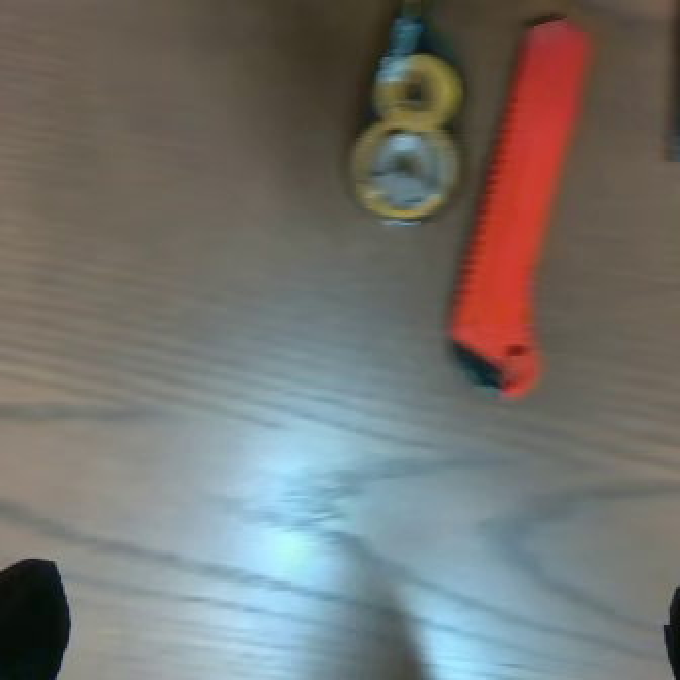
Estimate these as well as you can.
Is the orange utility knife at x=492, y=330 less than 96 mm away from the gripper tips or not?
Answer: nope
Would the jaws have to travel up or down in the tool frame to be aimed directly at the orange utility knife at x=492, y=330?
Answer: down
